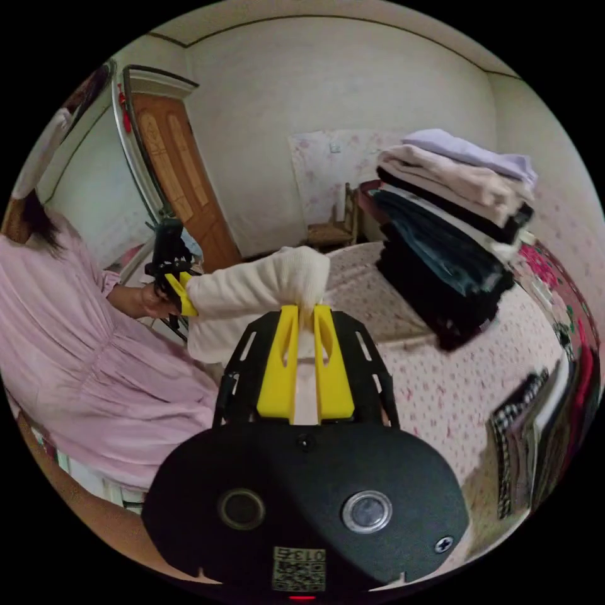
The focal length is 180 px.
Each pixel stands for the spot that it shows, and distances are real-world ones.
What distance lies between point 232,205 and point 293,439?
2.175 metres

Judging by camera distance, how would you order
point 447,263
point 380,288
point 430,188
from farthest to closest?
point 380,288, point 447,263, point 430,188

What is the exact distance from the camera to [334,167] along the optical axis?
1.394m

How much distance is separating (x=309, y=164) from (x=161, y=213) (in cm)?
137.6

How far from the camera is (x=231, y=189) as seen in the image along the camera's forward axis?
1548mm

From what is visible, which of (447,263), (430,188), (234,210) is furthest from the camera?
(234,210)

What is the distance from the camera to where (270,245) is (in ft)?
7.116

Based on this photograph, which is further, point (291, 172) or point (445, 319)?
point (291, 172)

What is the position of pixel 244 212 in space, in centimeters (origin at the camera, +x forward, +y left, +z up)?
(177.6, 67.5, 108.1)

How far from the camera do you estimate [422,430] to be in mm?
272

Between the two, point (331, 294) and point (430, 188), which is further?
point (331, 294)

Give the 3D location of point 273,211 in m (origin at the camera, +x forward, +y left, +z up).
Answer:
(1.791, 0.333, 1.069)

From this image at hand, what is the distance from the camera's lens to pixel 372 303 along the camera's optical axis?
51.4 centimetres

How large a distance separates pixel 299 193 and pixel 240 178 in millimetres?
634

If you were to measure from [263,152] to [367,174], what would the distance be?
41.28 inches

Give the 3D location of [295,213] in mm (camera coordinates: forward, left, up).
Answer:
(1818, 95, 1051)

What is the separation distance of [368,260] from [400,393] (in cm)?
48.6

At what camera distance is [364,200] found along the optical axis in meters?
1.410

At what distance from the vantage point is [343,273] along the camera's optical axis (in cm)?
62.2

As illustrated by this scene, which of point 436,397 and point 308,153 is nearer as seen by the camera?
point 436,397

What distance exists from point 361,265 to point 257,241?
5.946 ft

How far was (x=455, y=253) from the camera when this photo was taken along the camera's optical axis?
11.89 inches

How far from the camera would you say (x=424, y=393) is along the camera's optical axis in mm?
322
